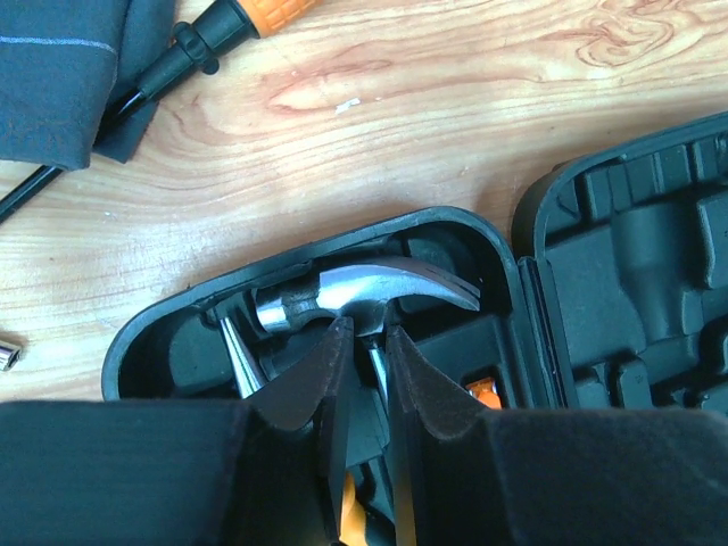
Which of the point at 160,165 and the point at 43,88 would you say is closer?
the point at 43,88

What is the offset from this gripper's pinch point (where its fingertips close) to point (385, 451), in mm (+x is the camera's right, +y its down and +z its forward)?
(6, 47, 18)

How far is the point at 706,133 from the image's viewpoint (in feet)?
0.535

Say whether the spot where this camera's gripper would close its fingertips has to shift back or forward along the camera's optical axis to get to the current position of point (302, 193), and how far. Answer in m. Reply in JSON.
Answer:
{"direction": "forward", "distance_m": 0.021}

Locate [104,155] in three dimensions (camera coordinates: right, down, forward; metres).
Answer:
(-0.091, -0.042, 0.151)

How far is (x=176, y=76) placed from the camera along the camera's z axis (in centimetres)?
14.6

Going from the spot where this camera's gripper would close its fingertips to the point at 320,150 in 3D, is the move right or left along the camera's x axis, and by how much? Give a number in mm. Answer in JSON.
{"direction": "left", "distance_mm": 19}

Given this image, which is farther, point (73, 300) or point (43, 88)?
point (73, 300)

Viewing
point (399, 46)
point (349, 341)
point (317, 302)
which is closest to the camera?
point (349, 341)

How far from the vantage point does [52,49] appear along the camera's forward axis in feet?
0.421

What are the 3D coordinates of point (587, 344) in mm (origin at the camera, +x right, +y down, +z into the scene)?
(89, 28, 182)

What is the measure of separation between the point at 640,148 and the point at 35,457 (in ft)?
0.604

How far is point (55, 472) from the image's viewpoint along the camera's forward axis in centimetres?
3.1

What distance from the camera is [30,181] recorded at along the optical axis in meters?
0.147

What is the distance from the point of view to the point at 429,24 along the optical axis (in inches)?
6.64

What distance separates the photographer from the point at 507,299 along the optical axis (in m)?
0.161

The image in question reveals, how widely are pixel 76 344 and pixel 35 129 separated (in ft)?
0.259

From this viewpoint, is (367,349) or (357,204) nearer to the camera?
(367,349)

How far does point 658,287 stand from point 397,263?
0.122 metres

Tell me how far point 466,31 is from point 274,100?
80 millimetres

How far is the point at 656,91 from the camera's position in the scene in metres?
0.191

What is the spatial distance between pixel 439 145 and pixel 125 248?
0.413ft

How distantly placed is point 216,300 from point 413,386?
0.089m

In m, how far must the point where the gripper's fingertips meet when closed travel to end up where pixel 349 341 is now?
0.024

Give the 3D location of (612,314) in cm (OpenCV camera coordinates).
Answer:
(10.1, 1.6, 18.4)

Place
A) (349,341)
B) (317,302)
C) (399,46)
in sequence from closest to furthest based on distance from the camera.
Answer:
(349,341) → (317,302) → (399,46)

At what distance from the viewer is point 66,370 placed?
16.5cm
